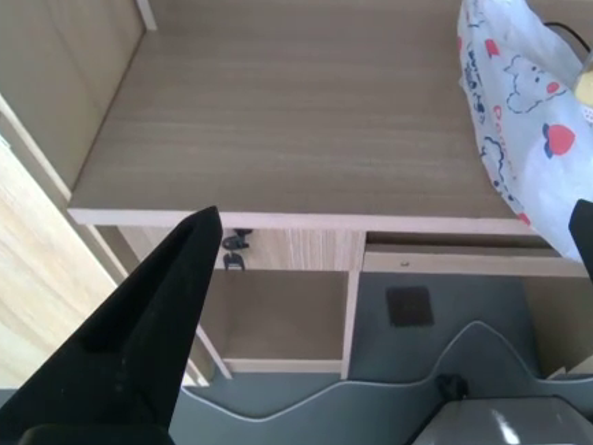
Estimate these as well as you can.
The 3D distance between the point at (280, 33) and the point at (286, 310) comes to 68.4cm.
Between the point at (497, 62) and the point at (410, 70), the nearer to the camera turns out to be the point at (497, 62).
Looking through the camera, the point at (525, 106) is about 40.4cm away.
